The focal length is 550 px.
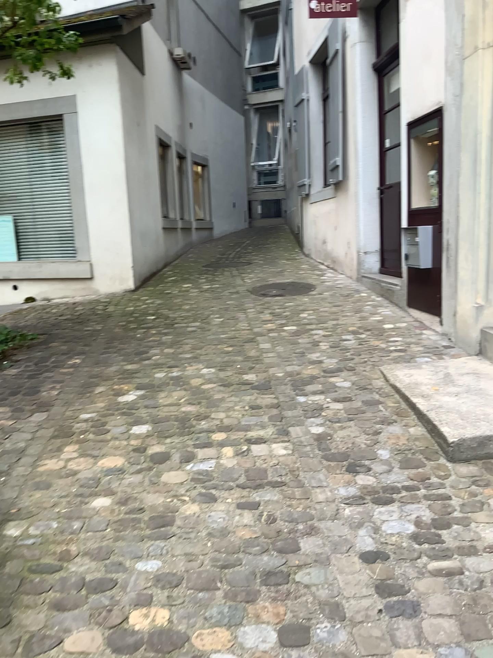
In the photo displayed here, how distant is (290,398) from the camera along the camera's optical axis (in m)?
3.18

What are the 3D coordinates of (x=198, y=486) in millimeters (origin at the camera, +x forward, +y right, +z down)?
(2367, -206, 707)

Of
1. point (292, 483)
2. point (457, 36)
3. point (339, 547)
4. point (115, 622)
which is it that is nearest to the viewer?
point (115, 622)

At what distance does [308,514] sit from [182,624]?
2.23ft

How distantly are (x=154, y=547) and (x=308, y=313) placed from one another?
3168mm

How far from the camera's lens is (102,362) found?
13.0 ft

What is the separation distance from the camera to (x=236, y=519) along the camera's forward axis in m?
2.15

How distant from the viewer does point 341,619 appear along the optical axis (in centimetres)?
170

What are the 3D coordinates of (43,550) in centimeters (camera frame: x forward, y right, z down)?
(200, -73, 83)

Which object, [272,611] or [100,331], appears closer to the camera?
[272,611]

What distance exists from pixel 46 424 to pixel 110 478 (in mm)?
779

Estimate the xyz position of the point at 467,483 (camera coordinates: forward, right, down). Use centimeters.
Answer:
(229, 93, 67)

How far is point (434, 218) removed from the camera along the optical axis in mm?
4480

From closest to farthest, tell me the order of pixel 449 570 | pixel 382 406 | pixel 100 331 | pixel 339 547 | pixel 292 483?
1. pixel 449 570
2. pixel 339 547
3. pixel 292 483
4. pixel 382 406
5. pixel 100 331

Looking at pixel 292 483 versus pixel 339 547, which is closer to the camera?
pixel 339 547

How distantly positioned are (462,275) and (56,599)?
3.17m

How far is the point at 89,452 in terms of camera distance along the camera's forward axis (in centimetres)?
268

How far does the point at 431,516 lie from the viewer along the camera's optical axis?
6.95ft

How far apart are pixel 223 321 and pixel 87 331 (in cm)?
118

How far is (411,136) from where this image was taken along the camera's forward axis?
4.47 meters

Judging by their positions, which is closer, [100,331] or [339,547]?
[339,547]

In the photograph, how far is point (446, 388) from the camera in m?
3.01

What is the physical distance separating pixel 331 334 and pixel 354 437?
162 cm
